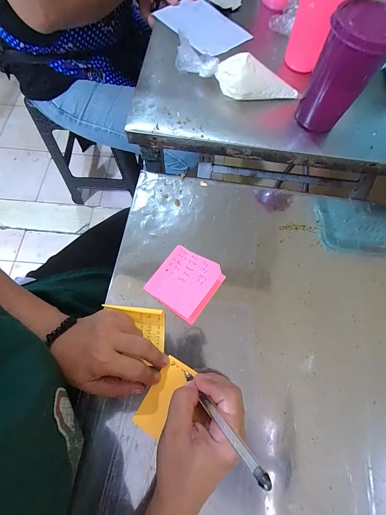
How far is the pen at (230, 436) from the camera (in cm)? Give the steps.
Edge pixels: (185, 371), (270, 490)
Physical size parallel to the image plane ≈ 12.8 cm
Size in pixels = √((270 - 185)² + (490 - 371)²) = 146 px
Focal length ≈ 240 px
Depth = focal length × physical size / size in pixels = 240 × 12.8 / 146 = 21.0 cm
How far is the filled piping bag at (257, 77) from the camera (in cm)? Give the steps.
Edge pixels: (220, 90), (296, 91)
Physical size parallel to the image plane ≈ 11.2 cm
Size in pixels = √((296 - 220)² + (91 - 90)²) = 76 px
Depth = focal length × physical size / size in pixels = 240 × 11.2 / 76 = 35.4 cm
